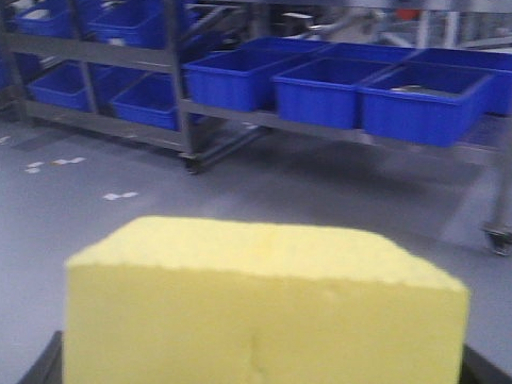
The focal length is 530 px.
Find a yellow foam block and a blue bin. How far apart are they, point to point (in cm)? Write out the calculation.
Yellow foam block: pixel (247, 359), depth ≈ 8.3 cm
Blue bin: pixel (430, 119), depth ≈ 172.7 cm
Offset in the image plane ≈ 67.9 cm
Depth offset = 172.7 - 8.3 = 164.4 cm
Total distance = √(offset in the image plane² + depth offset²) = √(67.9² + 164.4²) = 177.9 cm
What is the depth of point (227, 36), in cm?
262.0
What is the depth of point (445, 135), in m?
1.730
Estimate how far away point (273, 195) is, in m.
2.343
